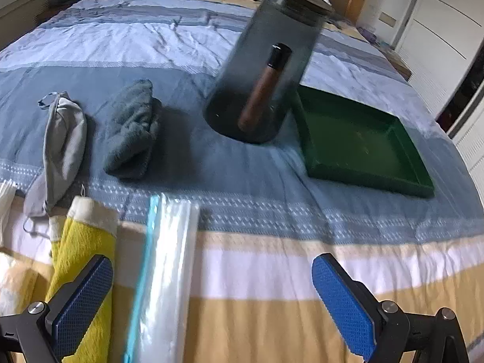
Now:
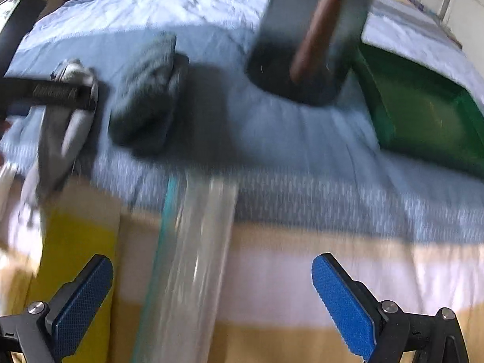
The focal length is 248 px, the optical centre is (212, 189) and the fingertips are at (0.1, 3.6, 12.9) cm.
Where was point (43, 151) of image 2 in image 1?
[49, 173]
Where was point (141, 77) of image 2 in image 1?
[130, 122]
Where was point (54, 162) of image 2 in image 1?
[57, 182]
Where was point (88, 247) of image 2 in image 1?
[94, 247]
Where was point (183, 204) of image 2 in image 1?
[161, 218]
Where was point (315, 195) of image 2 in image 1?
[254, 210]
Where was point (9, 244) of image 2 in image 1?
[13, 251]
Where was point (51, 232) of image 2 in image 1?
[66, 234]
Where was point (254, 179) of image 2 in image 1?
[210, 200]
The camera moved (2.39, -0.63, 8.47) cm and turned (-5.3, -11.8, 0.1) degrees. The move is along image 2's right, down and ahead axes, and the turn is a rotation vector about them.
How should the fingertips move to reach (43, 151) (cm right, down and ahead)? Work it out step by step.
In image 1: (49, 173)
Lens distortion: noticeable, but triangulation still works here
Without the rotation = (49, 173) rotated by (5.3, 11.8, -0.1) degrees = (113, 153)
Shift in x = 113 - 43 = 70 px
Pixels from centre = 113 - 212 = -99 px
Depth = (focal length · move right - pixels from centre · move ahead) / shift = (248 · 2.39 - (-99) · 8.47) / 70 = (592.72 - (-838.53)) / 70 = 1431.25 / 70 = 20.4 cm
Right of the camera ≈ -16.9 cm
Down from the camera ≈ -3.8 cm
Offset = (right, down, depth) - fingertips = (-16.9, -3.8, 20.4) - (0.1, 3.6, 12.9) = (-17.0, -7.4, 7.5) cm
Between the fingers? no
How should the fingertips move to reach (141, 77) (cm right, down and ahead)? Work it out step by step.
In image 1: (130, 122)
Lens distortion: noticeable, but triangulation still works here
Without the rotation = (130, 122) rotated by (5.3, 11.8, -0.1) degrees = (182, 100)
Shift in x = 182 - 141 = 41 px
Pixels from centre = 182 - 212 = -30 px
Depth = (focal length · move right - pixels from centre · move ahead) / shift = (248 · 2.39 - (-30) · 8.47) / 41 = (592.72 - (-254.1)) / 41 = 846.82 / 41 = 20.7 cm
Right of the camera ≈ -6.6 cm
Down from the camera ≈ -10.4 cm
Offset = (right, down, depth) - fingertips = (-6.6, -10.4, 20.7) - (0.1, 3.6, 12.9) = (-6.7, -14.0, 7.8) cm
Between the fingers? no
